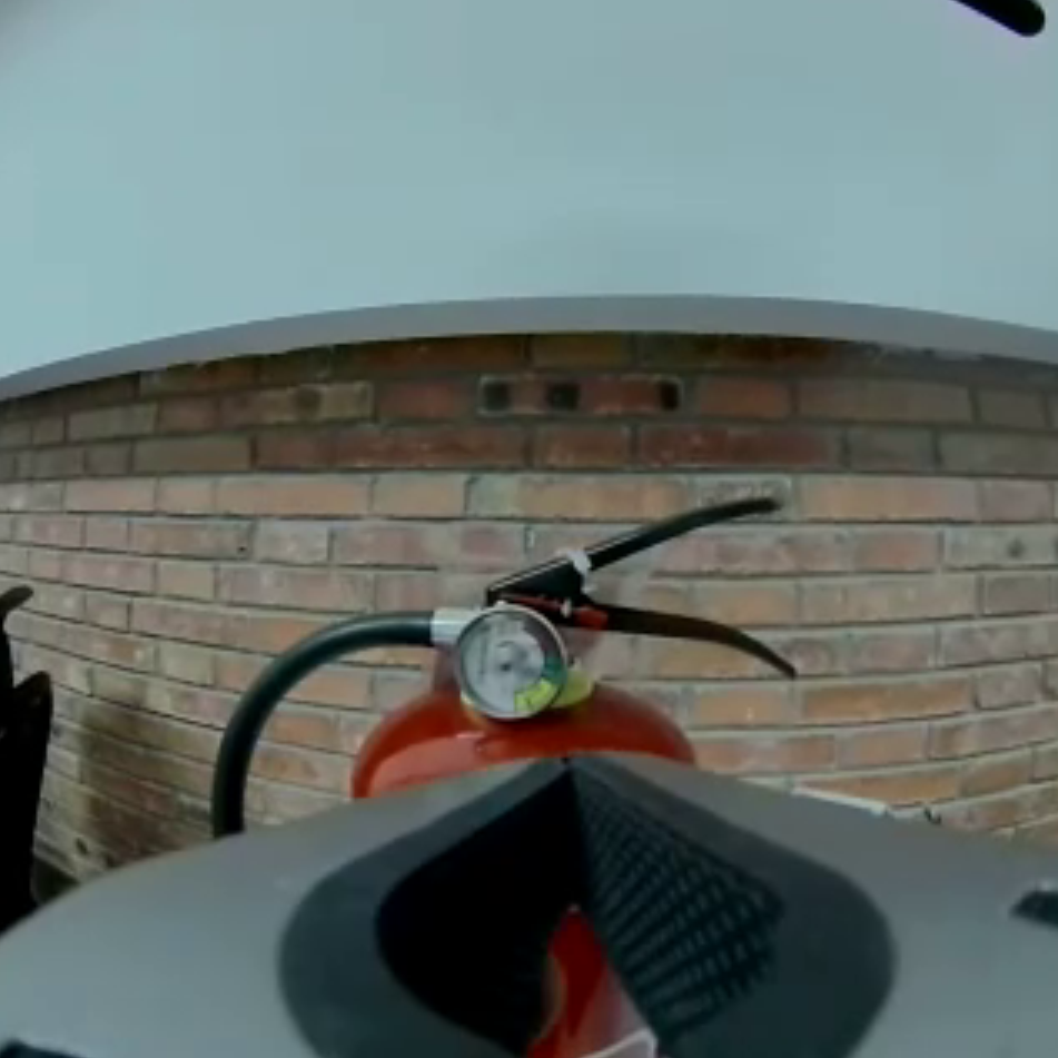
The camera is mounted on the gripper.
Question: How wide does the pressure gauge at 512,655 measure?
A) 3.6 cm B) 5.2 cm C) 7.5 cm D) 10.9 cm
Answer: A

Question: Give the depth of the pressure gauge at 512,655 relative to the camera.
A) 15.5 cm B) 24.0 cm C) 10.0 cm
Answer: A

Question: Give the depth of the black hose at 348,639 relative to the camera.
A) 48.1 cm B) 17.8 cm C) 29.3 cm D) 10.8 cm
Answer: B

